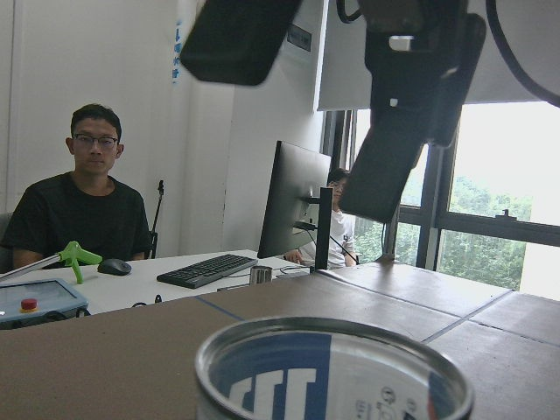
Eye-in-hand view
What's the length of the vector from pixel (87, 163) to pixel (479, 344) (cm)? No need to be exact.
142 cm
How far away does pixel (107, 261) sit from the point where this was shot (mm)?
1324 mm
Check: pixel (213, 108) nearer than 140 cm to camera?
no
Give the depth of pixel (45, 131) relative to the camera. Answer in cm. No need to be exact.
240 cm
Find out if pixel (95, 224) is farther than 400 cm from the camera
no
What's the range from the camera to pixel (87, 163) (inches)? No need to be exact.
61 in
